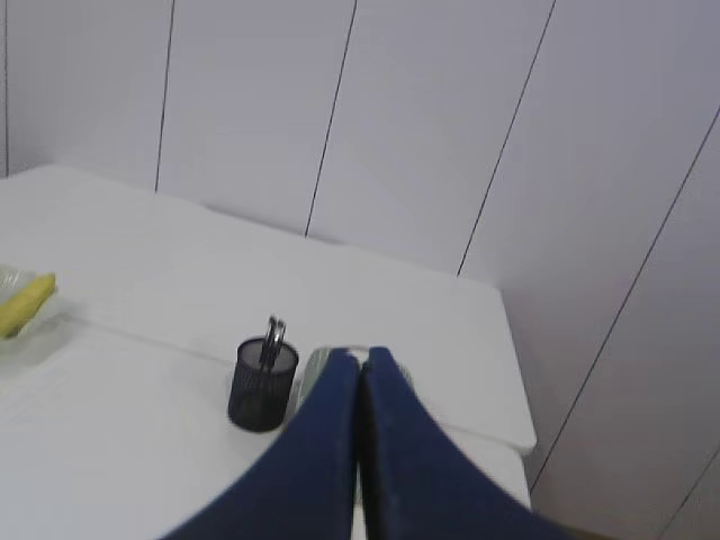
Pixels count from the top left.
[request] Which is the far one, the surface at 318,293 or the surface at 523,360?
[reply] surface at 523,360
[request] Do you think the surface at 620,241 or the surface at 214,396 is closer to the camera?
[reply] surface at 214,396
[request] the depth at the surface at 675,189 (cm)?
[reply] 108.9
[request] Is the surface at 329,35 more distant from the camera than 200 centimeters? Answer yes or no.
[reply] No.
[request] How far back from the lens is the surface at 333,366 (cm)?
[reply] 10.6
